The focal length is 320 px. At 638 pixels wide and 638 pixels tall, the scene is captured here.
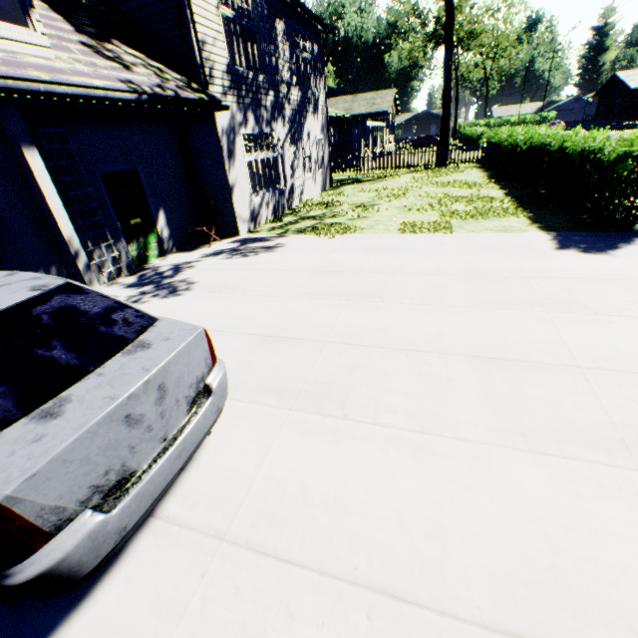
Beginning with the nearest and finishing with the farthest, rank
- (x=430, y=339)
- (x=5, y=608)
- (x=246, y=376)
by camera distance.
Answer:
(x=5, y=608), (x=246, y=376), (x=430, y=339)

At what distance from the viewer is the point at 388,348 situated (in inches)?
158

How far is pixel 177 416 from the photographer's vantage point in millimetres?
2312

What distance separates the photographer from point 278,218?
11.6 m

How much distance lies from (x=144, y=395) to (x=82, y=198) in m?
6.31

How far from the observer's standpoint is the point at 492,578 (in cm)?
188

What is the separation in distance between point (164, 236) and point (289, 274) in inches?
169

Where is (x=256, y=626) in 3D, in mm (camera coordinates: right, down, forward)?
(-351, 1730, 1795)

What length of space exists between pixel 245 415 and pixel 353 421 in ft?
3.56

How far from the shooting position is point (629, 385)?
310 cm

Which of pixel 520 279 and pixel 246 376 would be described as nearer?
pixel 246 376

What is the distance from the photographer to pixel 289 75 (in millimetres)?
12141

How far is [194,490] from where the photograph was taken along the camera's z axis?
255cm

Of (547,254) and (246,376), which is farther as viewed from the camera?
(547,254)

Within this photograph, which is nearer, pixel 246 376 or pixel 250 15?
pixel 246 376

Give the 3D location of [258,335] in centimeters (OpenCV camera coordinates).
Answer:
(-86, 24, 457)

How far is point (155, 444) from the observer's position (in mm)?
2127

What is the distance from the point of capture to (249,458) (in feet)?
9.11

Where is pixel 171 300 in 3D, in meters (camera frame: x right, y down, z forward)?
(-2.75, -0.35, 5.97)

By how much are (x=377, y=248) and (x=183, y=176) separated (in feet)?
19.6

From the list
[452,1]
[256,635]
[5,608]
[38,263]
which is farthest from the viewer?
[452,1]

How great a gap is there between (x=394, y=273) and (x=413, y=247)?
165cm

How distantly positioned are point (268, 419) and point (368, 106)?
133ft
